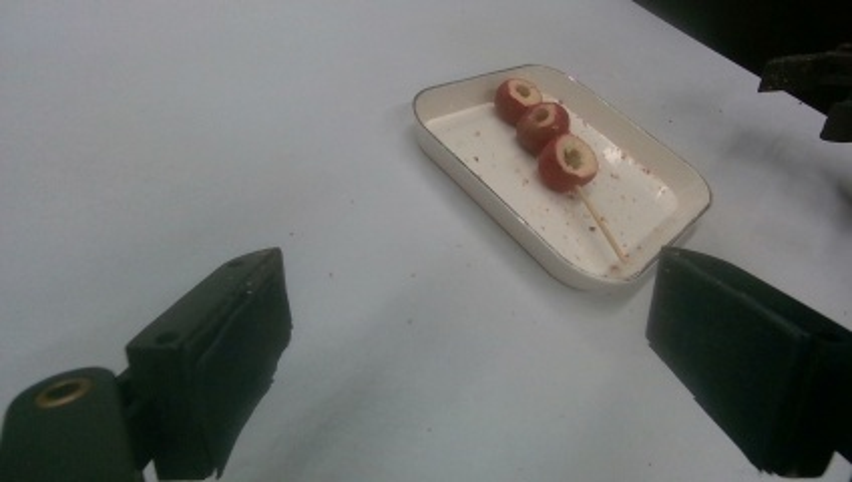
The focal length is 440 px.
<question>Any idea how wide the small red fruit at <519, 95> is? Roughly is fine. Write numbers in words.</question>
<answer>Twenty-nine millimetres.</answer>
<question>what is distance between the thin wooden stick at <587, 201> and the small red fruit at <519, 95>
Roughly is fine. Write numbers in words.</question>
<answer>Eighty millimetres.</answer>
